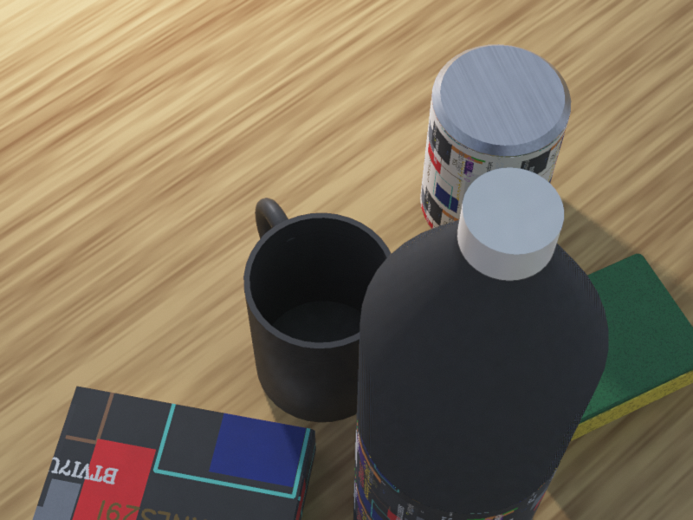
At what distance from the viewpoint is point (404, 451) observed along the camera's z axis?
0.42m

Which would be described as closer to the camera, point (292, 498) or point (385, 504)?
point (385, 504)

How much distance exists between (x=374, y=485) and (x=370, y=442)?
4.0cm

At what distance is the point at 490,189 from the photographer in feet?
1.13

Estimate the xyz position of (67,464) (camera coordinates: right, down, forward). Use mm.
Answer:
(-143, 105, 595)

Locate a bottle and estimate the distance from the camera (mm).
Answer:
[476, 360], 371 mm

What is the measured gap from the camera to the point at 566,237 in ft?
2.29

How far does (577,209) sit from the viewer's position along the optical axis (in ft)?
2.32

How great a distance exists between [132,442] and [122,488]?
2.5 centimetres

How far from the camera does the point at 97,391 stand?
0.61 meters

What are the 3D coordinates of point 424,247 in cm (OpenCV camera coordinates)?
(2.6, -0.4, 38.9)

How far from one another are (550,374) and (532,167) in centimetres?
25.3

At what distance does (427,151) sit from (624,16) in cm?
22.0

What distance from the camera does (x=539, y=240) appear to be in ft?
1.11

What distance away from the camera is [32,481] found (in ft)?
2.04

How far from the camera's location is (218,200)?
710 millimetres

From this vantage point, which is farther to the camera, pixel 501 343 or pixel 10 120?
pixel 10 120

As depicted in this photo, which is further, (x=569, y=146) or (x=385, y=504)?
(x=569, y=146)
